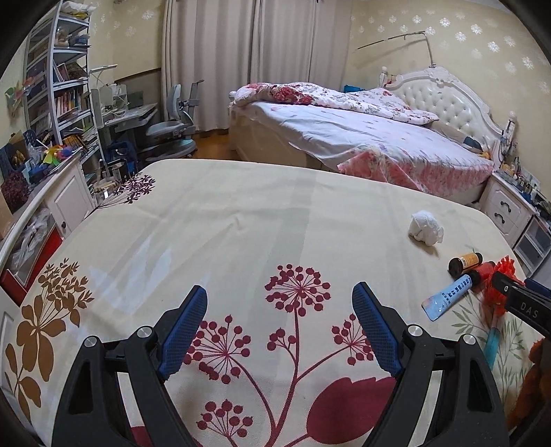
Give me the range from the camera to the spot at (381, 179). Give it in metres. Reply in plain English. Depth: 0.477 m.
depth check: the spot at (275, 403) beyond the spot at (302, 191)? no
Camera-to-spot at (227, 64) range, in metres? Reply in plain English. Approximately 1.999 m.
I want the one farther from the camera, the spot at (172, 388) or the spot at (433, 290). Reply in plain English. The spot at (433, 290), it's more distant.
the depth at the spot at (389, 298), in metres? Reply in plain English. Its depth is about 0.171 m.
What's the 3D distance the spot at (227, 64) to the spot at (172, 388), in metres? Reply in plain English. It's about 2.838 m.
